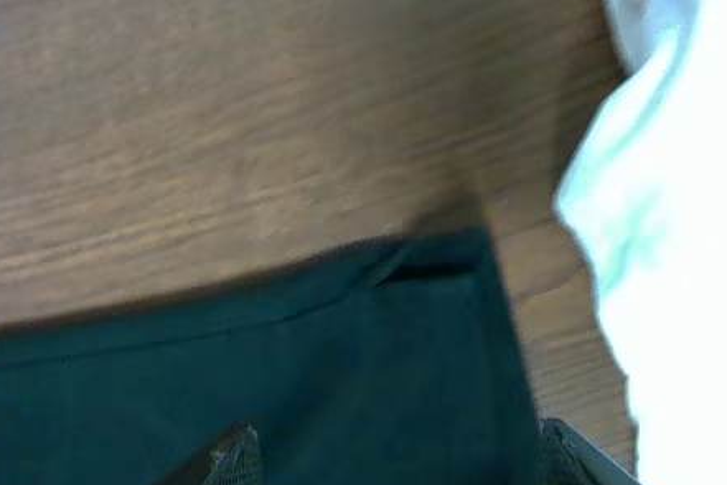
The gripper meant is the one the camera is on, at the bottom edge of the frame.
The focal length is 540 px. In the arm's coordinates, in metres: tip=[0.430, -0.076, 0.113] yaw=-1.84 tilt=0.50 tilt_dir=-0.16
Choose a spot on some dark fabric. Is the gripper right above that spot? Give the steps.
Dark fabric: at (356, 353)
Where the gripper would land: (417, 372)
Offset right in the picture ≈ -0.025 m
Offset up in the picture ≈ 0.008 m
Picture right, in the arm's axes = (cos(yaw), sin(yaw)) = (cos(-1.84), sin(-1.84)) = (-0.266, -0.964)
Picture up, in the arm's axes = (-sin(yaw), cos(yaw)) = (0.964, -0.266)
Move = offset right * picture right + offset up * picture up = -0.025 * (-0.266, -0.964) + 0.008 * (0.964, -0.266) = (0.014, 0.022) m
New position = tip + move = (0.430, -0.076) + (0.014, 0.022) = (0.444, -0.054) m
Distance to move = sqrt(0.014^2 + 0.022^2) = 0.026 m
Lined up (within 0.02 m)? 0.026 >= 0.02, so no
